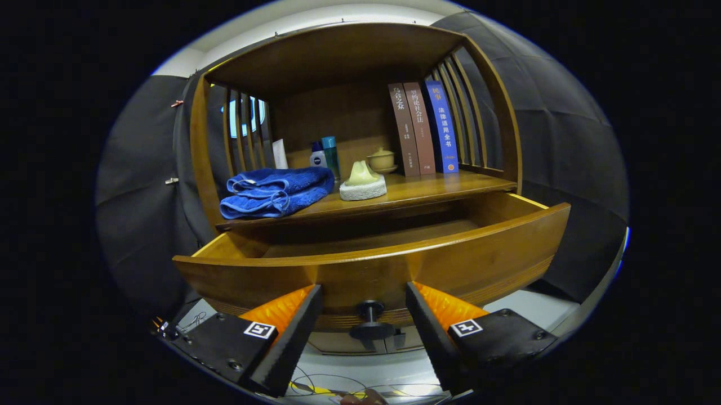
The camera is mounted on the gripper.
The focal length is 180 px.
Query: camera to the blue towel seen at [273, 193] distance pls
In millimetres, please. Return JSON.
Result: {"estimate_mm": 261}
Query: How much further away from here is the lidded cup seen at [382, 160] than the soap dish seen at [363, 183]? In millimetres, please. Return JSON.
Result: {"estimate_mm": 187}
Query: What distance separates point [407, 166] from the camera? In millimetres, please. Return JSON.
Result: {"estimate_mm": 399}
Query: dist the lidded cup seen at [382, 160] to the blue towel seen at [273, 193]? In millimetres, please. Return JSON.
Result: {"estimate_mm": 291}
